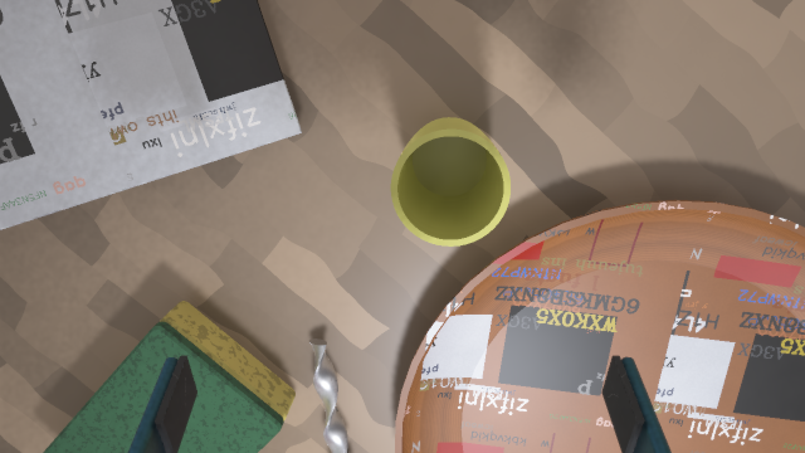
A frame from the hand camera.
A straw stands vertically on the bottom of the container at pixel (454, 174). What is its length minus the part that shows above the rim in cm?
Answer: 5
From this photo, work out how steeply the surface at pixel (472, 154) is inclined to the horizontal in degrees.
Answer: 0
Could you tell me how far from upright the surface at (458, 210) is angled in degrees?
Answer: 3
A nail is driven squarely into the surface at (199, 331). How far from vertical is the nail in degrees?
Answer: 90
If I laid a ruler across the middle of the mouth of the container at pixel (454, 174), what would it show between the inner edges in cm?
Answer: 3
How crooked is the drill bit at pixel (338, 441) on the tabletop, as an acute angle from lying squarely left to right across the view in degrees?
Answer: 82
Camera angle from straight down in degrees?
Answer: 16
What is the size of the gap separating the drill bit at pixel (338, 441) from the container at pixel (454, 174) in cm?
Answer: 7
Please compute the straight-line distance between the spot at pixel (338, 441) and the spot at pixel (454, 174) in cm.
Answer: 12
